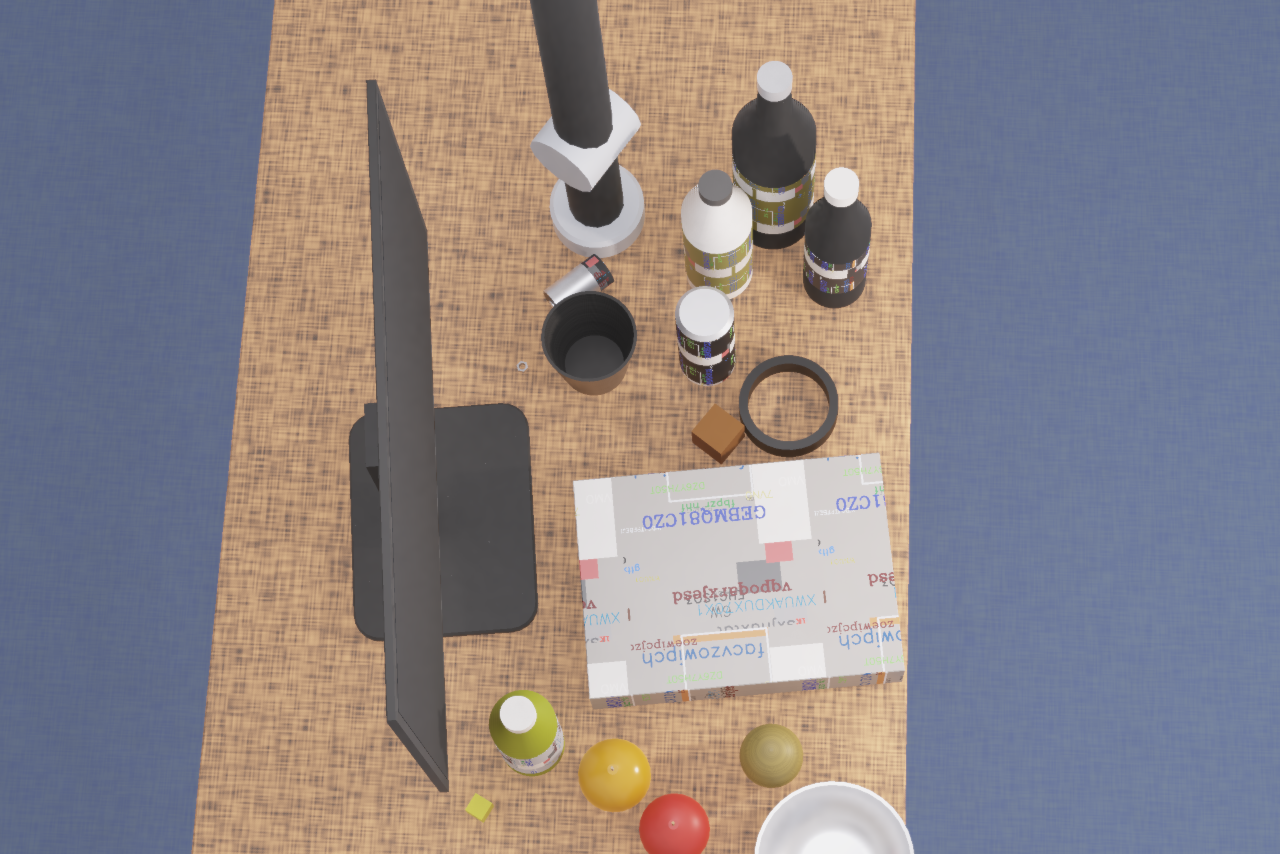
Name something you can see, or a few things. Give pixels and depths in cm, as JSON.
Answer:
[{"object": "box", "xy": [737, 581], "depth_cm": 224.6}, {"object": "cube", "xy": [479, 807], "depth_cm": 222.8}]

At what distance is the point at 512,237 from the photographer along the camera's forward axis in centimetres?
241.1

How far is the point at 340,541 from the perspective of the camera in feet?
7.633

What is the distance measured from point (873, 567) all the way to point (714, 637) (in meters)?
0.156

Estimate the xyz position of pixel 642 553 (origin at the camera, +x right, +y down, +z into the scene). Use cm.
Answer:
(0.2, 11.4, 225.8)

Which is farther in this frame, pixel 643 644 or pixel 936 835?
pixel 936 835

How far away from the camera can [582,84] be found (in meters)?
2.075

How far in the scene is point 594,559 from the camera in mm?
2259

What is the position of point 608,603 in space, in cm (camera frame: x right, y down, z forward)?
(-2.8, 15.9, 224.6)

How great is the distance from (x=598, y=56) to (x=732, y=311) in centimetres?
29.6

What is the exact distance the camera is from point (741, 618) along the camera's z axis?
2236 mm

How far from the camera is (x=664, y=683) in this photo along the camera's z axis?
2221 millimetres

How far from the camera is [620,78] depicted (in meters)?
2.456

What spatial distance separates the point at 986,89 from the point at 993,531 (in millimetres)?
585

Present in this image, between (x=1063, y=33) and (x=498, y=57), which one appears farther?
(x=1063, y=33)

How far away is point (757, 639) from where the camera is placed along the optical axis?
2.229 meters

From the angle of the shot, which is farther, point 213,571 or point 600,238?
point 213,571

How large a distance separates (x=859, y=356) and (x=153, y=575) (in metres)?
1.087
